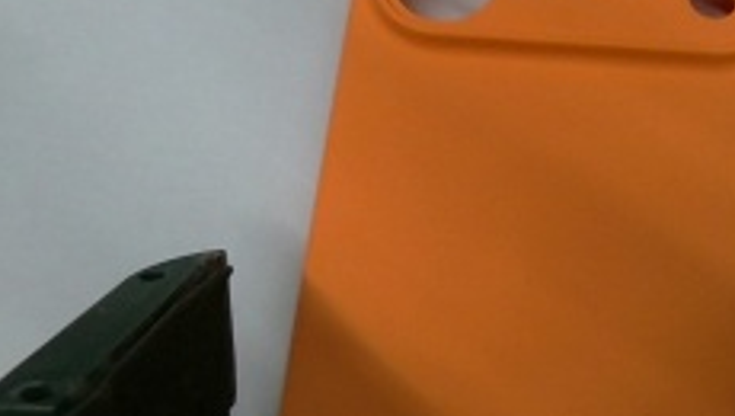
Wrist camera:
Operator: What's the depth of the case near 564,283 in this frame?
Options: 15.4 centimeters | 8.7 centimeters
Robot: 8.7 centimeters
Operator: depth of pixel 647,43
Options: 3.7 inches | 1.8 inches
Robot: 3.7 inches
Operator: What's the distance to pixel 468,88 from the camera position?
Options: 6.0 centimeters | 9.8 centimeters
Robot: 9.8 centimeters
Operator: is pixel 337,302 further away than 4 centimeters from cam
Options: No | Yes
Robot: Yes
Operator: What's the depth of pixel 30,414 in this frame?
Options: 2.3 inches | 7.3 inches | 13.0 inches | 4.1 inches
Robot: 2.3 inches
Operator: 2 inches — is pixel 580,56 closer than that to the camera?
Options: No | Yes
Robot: No
